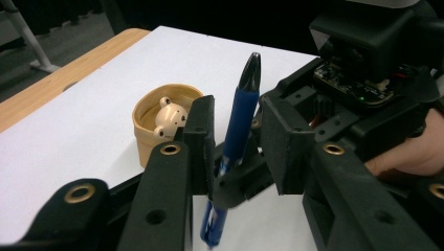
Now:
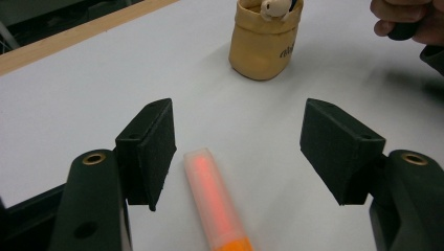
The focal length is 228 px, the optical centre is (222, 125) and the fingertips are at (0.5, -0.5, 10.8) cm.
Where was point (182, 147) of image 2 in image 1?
out of view
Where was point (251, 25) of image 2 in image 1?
[151, 142]
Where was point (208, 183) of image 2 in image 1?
out of view
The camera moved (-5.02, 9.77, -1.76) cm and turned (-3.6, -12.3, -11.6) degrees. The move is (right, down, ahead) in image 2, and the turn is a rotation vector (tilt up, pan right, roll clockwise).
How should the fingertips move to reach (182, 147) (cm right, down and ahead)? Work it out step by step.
Match in image 1: out of view, so can't triangulate
Depth ≈ 21.8 cm
Right of the camera = (x - centre x) · depth / focal length = (182 - 222) · 21.8 / 228 = -3.8 cm
Down from the camera = (y - centre y) · depth / focal length = (147 - 125) · 21.8 / 228 = 2.1 cm
From the fingertips = (right, down, depth) - fingertips = (-3.8, 2.1, 21.8) - (0.5, -0.5, 10.8) = (-4.3, 2.6, 11.0) cm
Would closing now pinch that exact spot? no
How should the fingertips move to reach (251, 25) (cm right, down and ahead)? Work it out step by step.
Match in image 1: (151, 142)
Lens distortion: small
Corrected for the turn = (151, 142) rotated by (3.6, 12.3, 11.6) degrees = (201, 118)
Parallax in y = 118 - 25 = 93 px
Pixels from centre = 118 - 125 = -7 px
Depth = (focal length · move down - pixels from centre · move ahead) / parallax = (228 · 9.77 - (-7) · (-1.76)) / 93 = (2227.56 - 12.32) / 93 = 2215.24 / 93 = 23.8 cm
Right of the camera = (x - centre x) · depth / focal length = (251 - 222) · 23.8 / 228 = 3.0 cm
Down from the camera = (y - centre y) · depth / focal length = (25 - 125) · 23.8 / 228 = -10.4 cm
From the fingertips = (right, down, depth) - fingertips = (3.0, -10.4, 23.8) - (0.5, -0.5, 10.8) = (2.5, -9.9, 13.0) cm
Would closing now pinch that exact spot? no
